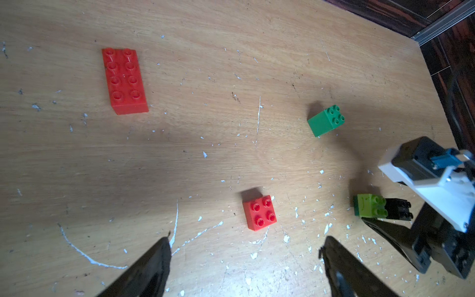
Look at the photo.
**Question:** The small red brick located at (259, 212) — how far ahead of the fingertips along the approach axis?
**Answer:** 85 millimetres

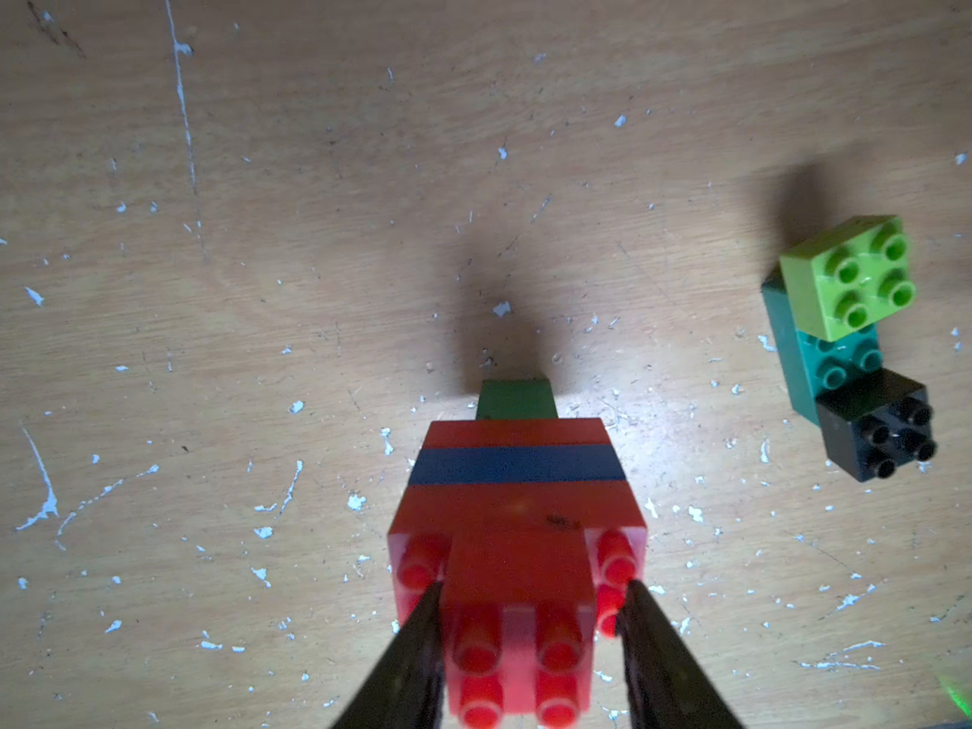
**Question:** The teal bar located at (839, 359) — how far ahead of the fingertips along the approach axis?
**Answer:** 93 millimetres

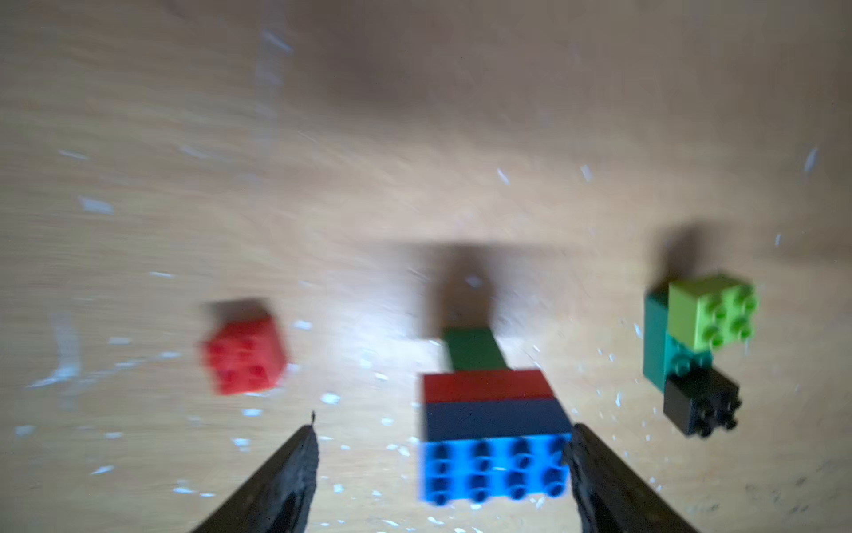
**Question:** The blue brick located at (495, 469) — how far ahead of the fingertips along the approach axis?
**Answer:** 11 millimetres

